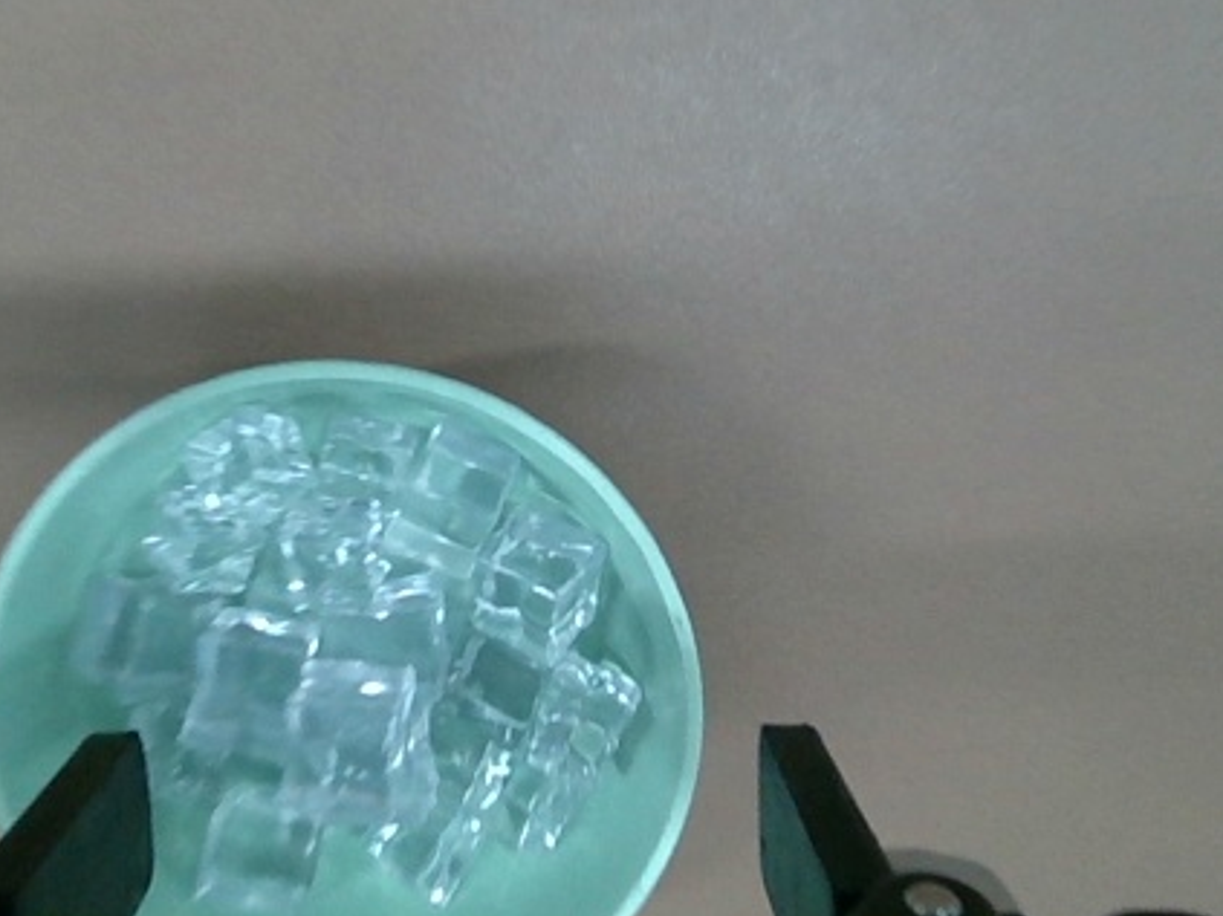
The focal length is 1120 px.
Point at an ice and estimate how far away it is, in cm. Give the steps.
Pixel: (261, 853)
Edge pixels: (248, 908), (273, 798)
Size in pixels = √((273 − 248)² + (908 − 798)²) = 113 px
Physical size ≈ 2.3 cm
Depth = focal length × physical size / size in pixels = 1120 × 2.3 / 113 = 22.8 cm
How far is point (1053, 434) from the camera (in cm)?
25.2
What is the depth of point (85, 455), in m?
0.197
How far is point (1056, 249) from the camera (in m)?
0.247
